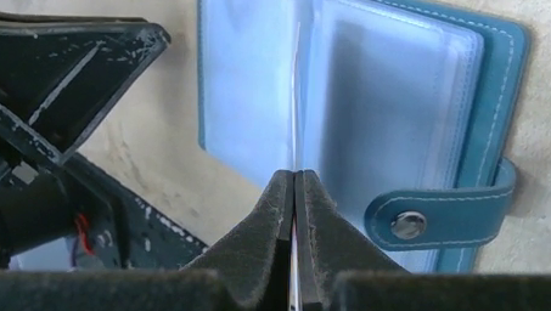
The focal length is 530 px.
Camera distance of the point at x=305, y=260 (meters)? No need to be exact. 0.09
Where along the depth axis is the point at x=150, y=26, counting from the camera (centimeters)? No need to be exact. 26
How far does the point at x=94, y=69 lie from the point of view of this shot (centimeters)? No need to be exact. 25
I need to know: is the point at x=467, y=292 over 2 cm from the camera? yes
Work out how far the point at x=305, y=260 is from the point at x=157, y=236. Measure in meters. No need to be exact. 0.31
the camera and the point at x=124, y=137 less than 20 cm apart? no
